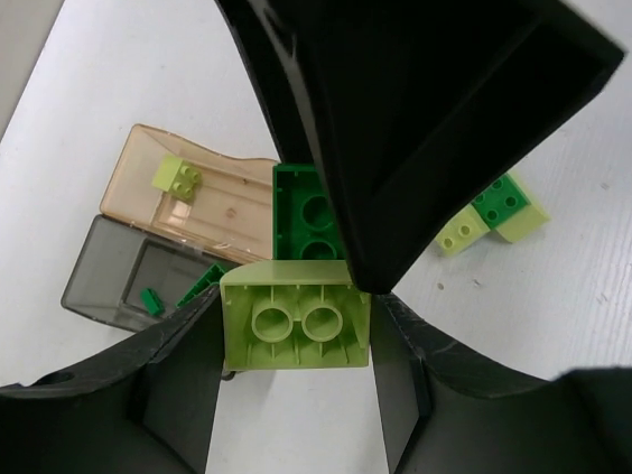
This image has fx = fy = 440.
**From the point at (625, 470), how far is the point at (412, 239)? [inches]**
They're about 3.3 inches apart.

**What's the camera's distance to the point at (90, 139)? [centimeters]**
About 45.1 centimeters from the camera.

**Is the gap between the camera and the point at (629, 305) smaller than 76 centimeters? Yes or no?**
yes

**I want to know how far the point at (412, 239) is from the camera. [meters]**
About 0.115 meters from the camera.

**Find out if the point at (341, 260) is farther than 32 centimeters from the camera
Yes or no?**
no

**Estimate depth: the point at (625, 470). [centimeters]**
It's roughly 3.2 centimeters from the lens.

